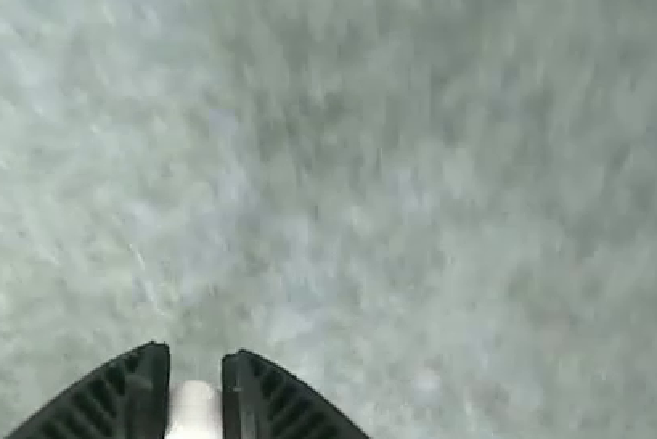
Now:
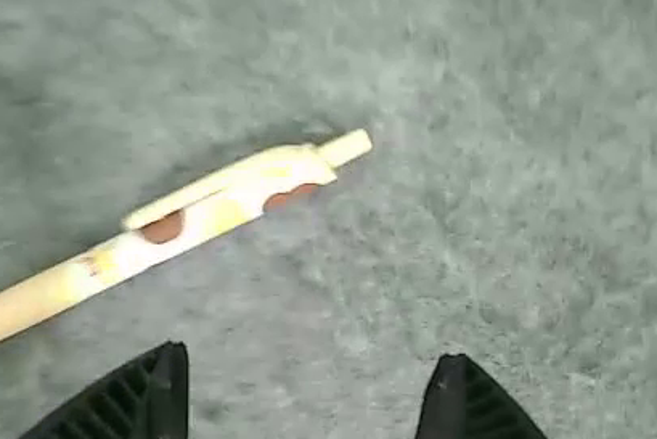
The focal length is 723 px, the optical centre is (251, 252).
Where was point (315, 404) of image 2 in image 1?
out of view
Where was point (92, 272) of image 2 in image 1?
out of view
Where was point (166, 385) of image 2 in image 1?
on the gripper
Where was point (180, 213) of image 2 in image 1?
out of view
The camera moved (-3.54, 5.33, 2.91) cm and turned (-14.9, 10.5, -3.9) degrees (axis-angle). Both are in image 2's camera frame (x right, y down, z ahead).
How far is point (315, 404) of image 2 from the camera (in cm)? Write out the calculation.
Match in image 1: out of view, so can't triangulate
Estimated depth ≈ 20.8 cm
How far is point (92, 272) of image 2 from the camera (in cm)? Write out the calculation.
Match in image 1: out of view, so can't triangulate
Estimated depth ≈ 18.7 cm
